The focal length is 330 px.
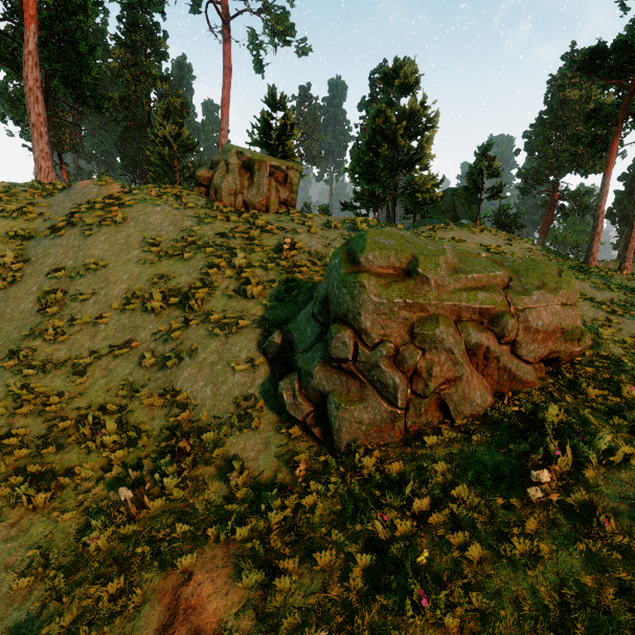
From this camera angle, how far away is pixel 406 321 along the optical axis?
18.6 ft

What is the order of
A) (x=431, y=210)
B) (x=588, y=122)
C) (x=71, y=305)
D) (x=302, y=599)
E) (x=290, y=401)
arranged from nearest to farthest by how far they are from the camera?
(x=302, y=599), (x=290, y=401), (x=71, y=305), (x=588, y=122), (x=431, y=210)

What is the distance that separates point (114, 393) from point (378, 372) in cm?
598

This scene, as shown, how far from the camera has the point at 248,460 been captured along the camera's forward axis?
625cm

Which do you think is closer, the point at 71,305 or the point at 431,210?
the point at 71,305

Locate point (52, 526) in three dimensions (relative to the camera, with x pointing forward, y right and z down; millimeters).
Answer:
(5532, -4365, 3459)

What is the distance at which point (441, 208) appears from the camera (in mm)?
34674

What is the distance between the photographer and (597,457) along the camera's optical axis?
4924 mm

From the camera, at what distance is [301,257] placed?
36.2 ft

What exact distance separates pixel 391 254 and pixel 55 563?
7305 millimetres

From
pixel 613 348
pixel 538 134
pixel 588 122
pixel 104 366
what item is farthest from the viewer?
pixel 538 134

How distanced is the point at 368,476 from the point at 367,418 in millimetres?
947

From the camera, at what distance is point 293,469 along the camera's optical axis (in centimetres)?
604

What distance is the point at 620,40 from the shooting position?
71.5ft

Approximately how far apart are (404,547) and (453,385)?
2.61 meters

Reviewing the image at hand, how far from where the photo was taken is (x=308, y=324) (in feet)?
22.9

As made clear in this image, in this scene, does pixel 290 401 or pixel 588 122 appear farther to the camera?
pixel 588 122

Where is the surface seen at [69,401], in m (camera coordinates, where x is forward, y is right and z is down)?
(7.42, -5.45, 1.85)

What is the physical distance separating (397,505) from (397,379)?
6.31 ft

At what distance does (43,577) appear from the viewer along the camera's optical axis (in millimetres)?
4981

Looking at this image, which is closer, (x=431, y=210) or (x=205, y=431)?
(x=205, y=431)

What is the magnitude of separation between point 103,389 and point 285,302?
467 cm

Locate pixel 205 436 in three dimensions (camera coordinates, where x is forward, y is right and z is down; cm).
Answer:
(648, -216, 232)
